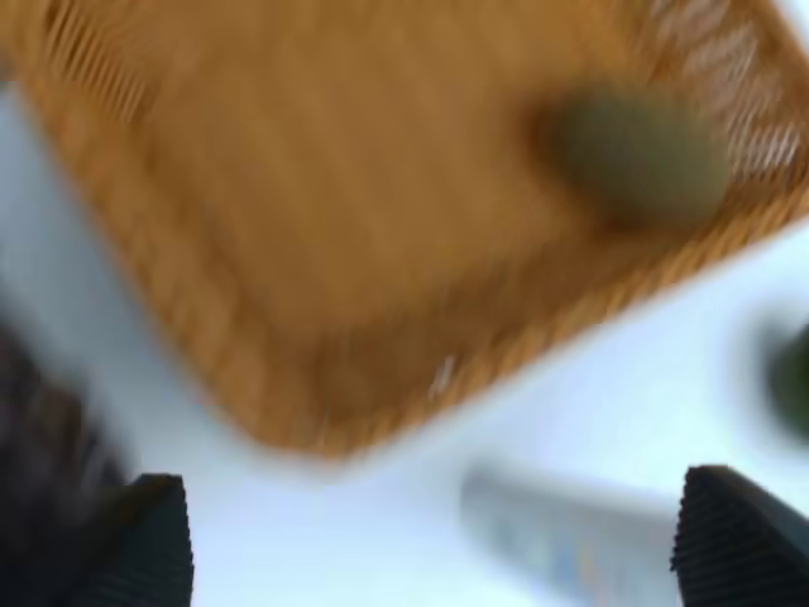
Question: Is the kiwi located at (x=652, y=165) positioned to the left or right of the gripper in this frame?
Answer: Right

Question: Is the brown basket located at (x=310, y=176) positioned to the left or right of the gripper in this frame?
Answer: Left

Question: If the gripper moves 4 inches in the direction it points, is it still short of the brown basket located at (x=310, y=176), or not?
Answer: Yes

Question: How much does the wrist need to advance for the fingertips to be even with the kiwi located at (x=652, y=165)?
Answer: 10.1 inches

